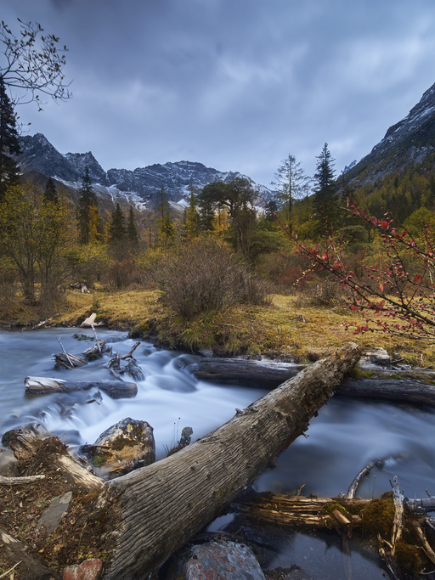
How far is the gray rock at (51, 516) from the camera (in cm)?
222.1
